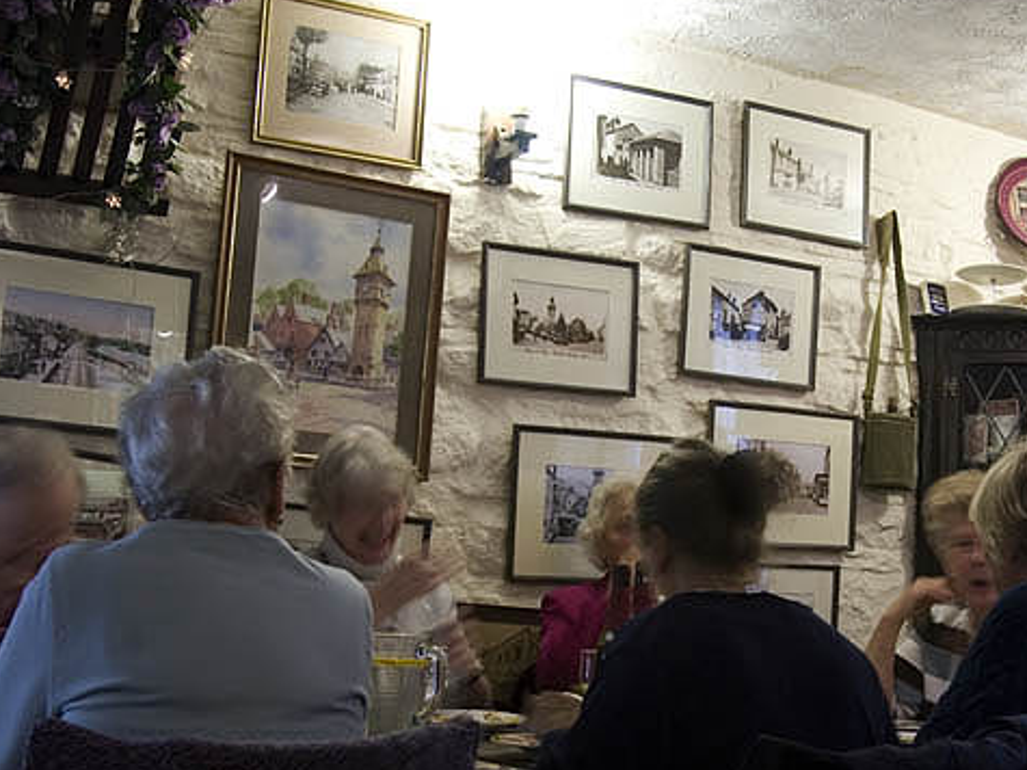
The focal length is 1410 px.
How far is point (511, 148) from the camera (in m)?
4.461
